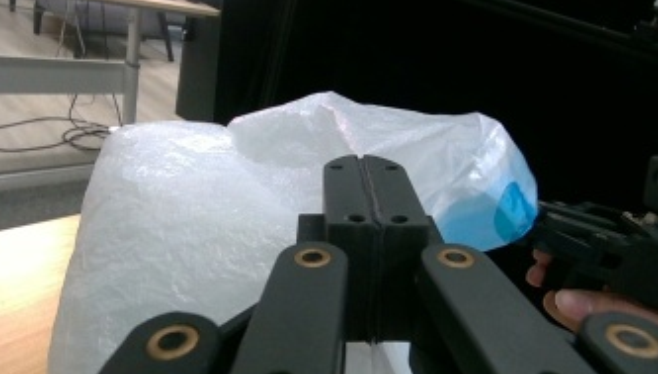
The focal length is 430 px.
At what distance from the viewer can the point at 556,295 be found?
0.788ft

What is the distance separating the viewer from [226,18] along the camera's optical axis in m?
1.683

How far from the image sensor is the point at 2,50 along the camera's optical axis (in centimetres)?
270.9

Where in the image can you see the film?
[190,226]

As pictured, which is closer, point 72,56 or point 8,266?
point 8,266

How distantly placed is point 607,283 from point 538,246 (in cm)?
3.6

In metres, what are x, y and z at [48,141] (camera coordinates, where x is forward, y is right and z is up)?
(1.924, -1.251, 0.202)

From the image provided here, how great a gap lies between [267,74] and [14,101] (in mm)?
1406

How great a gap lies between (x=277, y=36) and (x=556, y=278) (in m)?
1.534

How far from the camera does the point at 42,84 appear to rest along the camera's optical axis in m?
1.721

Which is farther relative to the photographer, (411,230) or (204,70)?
(204,70)

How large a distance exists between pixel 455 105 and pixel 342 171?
1.223 metres

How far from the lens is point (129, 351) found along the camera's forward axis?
57 mm

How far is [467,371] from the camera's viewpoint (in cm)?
6.0

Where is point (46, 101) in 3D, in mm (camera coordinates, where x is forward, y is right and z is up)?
(2253, -1469, 441)

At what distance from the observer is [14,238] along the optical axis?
18.64 inches

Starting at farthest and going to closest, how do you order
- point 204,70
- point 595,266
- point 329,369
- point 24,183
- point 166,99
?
point 166,99 > point 204,70 > point 24,183 > point 595,266 > point 329,369

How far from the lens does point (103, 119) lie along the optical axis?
222.9 centimetres
